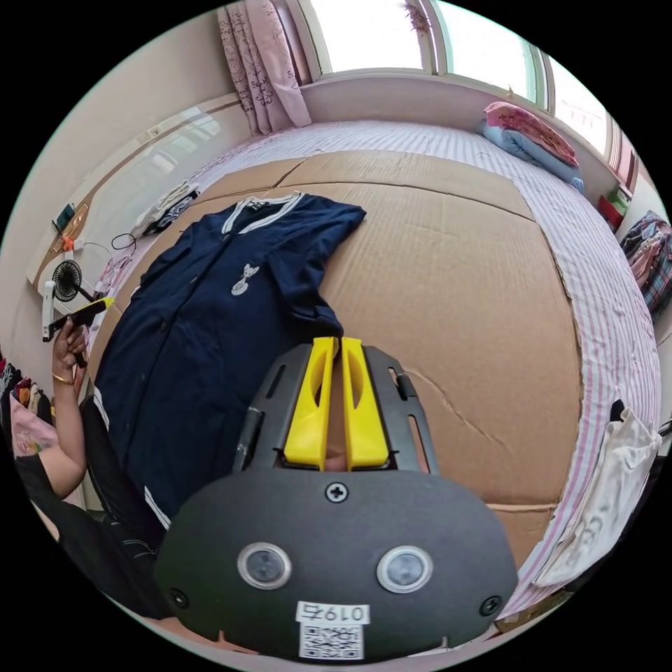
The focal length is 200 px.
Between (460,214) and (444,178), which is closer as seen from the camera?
(460,214)

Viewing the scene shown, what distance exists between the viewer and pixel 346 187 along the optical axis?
0.499 meters

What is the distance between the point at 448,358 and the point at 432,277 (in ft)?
0.479

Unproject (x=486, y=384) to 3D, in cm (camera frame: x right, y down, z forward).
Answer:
(20.4, 6.1, 22.1)

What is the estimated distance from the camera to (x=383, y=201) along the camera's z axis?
429 millimetres

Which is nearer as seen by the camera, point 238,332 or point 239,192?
point 238,332

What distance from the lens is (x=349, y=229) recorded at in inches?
15.08

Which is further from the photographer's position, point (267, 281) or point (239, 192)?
point (239, 192)

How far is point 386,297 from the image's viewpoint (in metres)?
0.307

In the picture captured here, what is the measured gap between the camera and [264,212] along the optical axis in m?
0.489

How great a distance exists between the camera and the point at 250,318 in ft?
1.087

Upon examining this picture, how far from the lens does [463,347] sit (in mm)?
249

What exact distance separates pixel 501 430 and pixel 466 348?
12.7cm

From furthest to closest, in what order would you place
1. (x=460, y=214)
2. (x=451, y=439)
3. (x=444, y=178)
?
1. (x=444, y=178)
2. (x=460, y=214)
3. (x=451, y=439)

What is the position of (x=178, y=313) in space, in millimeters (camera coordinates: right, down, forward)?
(-380, -62, 365)

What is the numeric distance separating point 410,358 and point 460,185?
0.610 m

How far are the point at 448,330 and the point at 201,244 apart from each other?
2.397ft

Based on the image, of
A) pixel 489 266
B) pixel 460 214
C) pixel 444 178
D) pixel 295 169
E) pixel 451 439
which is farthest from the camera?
pixel 295 169

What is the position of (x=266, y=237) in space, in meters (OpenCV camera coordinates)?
(-0.179, -0.254, 0.424)

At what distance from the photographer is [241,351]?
1.014 feet

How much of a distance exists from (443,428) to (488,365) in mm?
113

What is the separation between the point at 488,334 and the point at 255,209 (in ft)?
2.289

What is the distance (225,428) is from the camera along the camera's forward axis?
261 millimetres
